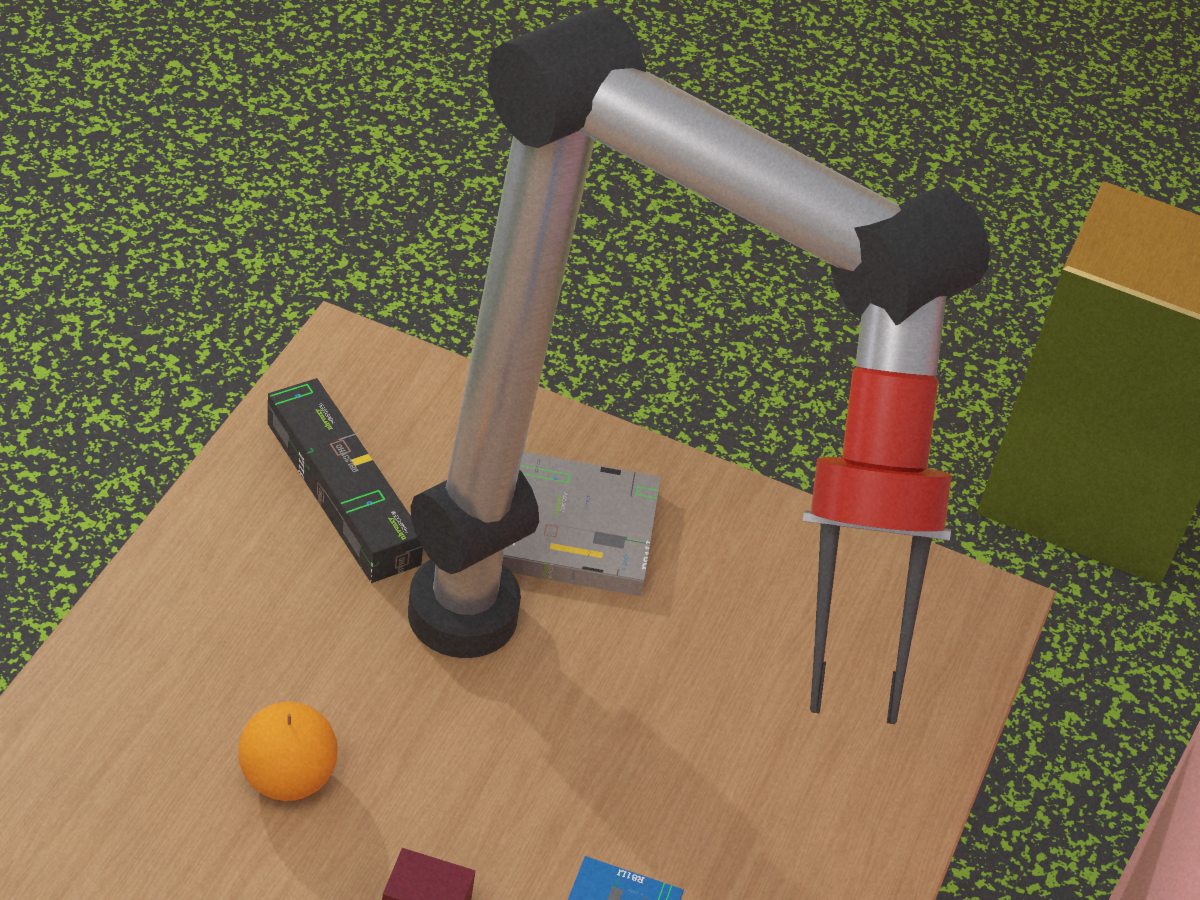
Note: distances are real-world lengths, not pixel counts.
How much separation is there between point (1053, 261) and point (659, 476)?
5.012ft

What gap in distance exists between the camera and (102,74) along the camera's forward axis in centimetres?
333.9

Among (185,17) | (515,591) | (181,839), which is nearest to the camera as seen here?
(181,839)

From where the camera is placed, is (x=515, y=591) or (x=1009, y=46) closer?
(x=515, y=591)

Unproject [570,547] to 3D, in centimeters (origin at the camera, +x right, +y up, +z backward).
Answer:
(-2.4, -8.0, -186.4)

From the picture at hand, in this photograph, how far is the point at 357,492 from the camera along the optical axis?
185.2 centimetres

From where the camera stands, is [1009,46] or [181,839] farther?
[1009,46]

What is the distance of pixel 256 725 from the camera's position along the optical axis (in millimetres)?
1655

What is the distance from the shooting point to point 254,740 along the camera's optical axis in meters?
1.648

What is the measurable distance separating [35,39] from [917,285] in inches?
90.67

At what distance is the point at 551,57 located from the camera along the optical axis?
1366mm

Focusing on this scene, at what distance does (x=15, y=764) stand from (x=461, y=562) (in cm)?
35.8

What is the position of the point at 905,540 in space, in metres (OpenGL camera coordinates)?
(0.259, -0.077, -1.941)

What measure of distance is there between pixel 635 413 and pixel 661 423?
0.037 meters

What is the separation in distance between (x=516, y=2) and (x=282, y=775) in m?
2.159

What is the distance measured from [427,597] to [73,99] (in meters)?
1.741

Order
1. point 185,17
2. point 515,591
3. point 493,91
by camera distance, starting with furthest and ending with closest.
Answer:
point 185,17 > point 515,591 > point 493,91

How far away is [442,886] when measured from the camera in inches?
63.25

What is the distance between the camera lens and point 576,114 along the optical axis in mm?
1379

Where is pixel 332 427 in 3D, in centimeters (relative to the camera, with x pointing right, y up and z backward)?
(-22.2, 1.9, -189.9)

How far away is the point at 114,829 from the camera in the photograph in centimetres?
165.0

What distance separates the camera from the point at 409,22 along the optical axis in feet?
11.534
